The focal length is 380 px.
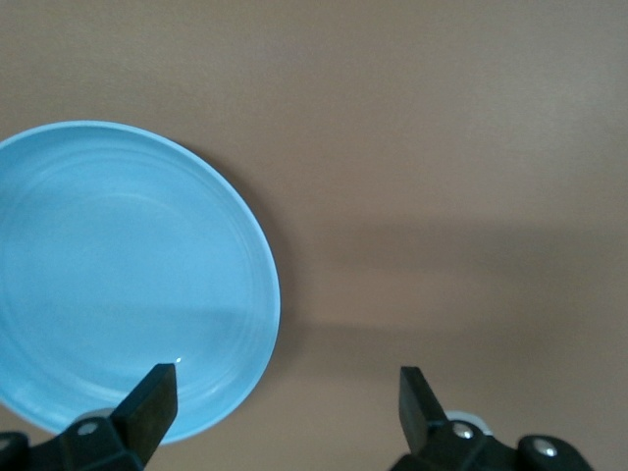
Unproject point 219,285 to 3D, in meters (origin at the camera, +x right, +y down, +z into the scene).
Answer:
(-0.060, 0.030, 0.234)

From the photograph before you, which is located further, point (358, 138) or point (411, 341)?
point (411, 341)

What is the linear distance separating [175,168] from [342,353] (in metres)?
0.155

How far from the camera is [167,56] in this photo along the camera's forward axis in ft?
0.690

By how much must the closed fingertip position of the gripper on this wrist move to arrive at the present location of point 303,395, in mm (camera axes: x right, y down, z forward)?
(2, 47, 91)

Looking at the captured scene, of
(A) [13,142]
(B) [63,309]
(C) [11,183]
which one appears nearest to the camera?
(A) [13,142]

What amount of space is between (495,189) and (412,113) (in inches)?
2.64

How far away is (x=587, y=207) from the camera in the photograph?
226 millimetres

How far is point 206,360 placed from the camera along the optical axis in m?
0.245

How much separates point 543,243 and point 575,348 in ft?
0.253

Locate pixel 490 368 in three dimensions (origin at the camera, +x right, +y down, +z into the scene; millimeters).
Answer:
(115, 87, 250)

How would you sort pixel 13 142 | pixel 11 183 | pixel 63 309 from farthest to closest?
pixel 63 309
pixel 11 183
pixel 13 142

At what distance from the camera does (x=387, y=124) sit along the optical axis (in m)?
0.217

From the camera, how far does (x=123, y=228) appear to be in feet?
0.750

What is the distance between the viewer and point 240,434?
10.33 inches

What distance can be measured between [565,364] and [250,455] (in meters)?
0.223

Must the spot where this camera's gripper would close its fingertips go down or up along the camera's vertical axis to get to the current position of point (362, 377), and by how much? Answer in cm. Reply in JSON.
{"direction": "down", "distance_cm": 3.3}

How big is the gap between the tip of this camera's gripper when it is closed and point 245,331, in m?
0.079

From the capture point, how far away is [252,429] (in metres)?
0.261

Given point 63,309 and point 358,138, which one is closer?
point 358,138

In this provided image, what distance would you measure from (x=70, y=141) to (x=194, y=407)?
179 mm

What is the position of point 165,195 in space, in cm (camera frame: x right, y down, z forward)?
(-8.9, -2.4, 22.3)

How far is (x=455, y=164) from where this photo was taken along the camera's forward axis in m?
0.221

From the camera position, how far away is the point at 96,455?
93 mm

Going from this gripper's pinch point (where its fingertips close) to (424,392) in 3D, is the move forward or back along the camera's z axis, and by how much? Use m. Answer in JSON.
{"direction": "back", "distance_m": 0.039}

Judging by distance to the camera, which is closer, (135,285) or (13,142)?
(13,142)

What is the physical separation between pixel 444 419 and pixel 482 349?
6.03 inches
